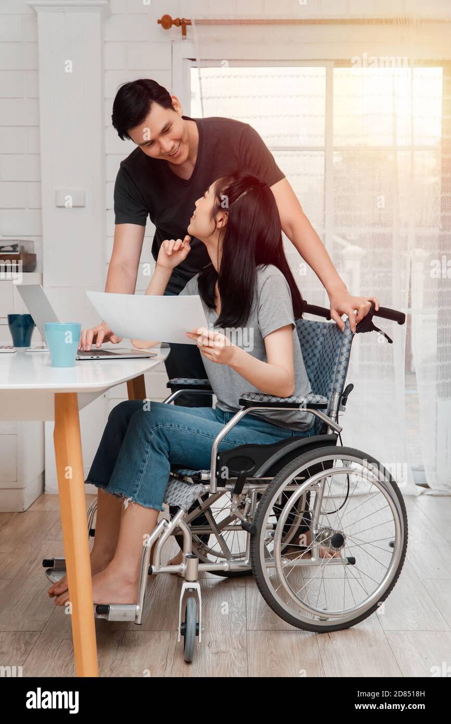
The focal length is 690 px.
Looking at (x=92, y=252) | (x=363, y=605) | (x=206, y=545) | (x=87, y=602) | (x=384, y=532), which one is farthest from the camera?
(x=92, y=252)

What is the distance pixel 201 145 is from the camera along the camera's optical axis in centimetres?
201

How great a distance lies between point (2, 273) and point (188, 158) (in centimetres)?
116

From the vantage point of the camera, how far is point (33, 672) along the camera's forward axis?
1.50m

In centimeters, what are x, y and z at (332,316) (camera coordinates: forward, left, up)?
(181, -28, 12)

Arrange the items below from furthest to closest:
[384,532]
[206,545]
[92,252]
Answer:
[92,252] > [384,532] > [206,545]

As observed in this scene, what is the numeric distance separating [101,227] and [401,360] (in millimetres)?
1434

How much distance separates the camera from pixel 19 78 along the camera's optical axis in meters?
2.99

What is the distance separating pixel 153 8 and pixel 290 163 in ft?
2.92

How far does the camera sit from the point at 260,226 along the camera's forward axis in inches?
66.8

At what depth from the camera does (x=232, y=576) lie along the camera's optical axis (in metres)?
2.09

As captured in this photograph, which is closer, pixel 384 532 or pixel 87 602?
pixel 87 602

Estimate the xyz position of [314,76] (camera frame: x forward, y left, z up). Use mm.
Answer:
(3004, -389, 1250)

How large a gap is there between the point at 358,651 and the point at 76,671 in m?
0.66

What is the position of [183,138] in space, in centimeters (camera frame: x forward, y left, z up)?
(191, 12, 62)

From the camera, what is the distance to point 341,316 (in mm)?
1857

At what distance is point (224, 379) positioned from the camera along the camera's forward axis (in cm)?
179

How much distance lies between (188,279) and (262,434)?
626 millimetres

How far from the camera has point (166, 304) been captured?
4.45ft

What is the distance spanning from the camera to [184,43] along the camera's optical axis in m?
2.98

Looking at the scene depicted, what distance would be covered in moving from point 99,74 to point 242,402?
201cm
